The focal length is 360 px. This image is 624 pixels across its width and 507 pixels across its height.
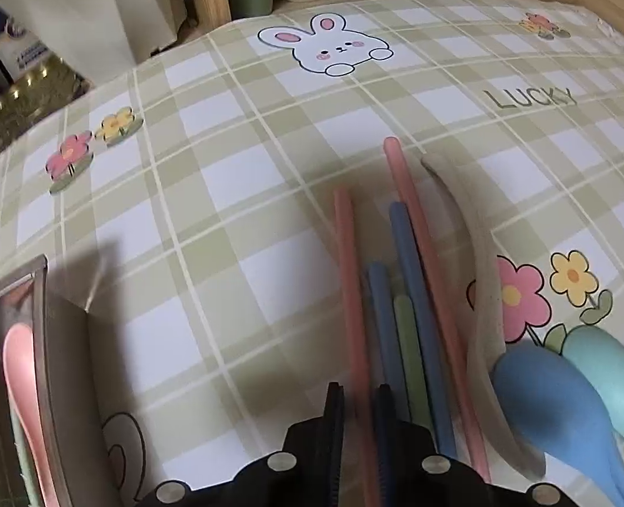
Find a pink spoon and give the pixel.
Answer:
(26, 399)

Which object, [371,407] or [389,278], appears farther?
[389,278]

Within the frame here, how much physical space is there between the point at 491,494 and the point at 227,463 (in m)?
0.095

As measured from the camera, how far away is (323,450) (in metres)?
0.082

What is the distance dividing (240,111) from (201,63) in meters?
0.078

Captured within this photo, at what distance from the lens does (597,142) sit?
7.36 inches

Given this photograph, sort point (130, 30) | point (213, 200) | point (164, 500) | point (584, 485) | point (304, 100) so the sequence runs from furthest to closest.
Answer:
point (130, 30) → point (304, 100) → point (213, 200) → point (584, 485) → point (164, 500)

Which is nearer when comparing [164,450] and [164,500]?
[164,500]

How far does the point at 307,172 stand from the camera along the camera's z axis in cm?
17.6

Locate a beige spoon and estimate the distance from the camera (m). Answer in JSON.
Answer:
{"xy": [482, 310], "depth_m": 0.124}

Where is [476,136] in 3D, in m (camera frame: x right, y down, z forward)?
(0.092, -0.070, 0.186)

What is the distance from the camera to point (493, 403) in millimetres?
103

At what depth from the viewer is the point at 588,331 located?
0.125 metres

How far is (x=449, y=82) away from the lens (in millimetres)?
212

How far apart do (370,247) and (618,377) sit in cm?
12.3

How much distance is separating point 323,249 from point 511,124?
0.147 m

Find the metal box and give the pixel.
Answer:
(0, 440)

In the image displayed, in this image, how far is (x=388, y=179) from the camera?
0.172 m

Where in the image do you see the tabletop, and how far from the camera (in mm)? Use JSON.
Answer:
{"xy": [217, 157], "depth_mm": 186}

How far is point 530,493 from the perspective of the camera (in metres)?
0.055

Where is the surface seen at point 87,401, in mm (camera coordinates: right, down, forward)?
(-96, 57, 121)

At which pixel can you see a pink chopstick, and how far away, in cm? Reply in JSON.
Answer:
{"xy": [359, 357], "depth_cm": 13.1}
